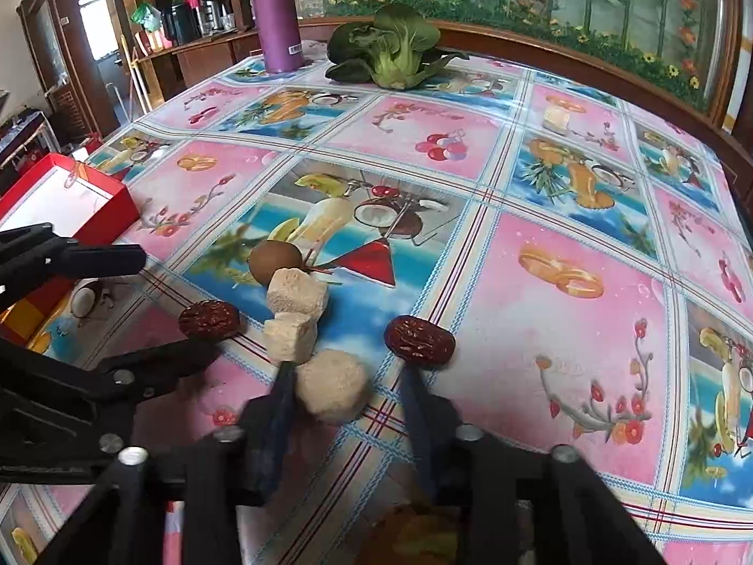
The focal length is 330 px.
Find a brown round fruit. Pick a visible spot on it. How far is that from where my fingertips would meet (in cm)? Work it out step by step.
Where the fingertips would meet: pixel (351, 375), depth: about 12.9 cm
Brown round fruit: pixel (270, 254), depth: about 15.0 cm
Forward = object depth - fingertip depth = 15.0 - 12.9 = 2.1 cm
Right of the fingertips: about -3.7 cm
Down from the fingertips: about -5.0 cm
Straight-line distance = sqrt(forward^2 + right^2 + down^2) = sqrt(2.1^2 + (-3.7)^2 + (-5.0)^2) = 6.6 cm
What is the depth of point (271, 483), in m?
0.07
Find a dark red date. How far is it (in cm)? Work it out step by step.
Location: (419, 342)
Edges: (387, 327), (451, 356)
Size in the image = sqrt((451 - 387)^2 + (356 - 327)^2) = 70 px
True size: about 2.8 cm
Distance = focal length * true size / size in the image = 330 * 2.8 / 70 = 13.2 cm
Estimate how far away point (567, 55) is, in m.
0.70
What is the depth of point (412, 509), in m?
0.10
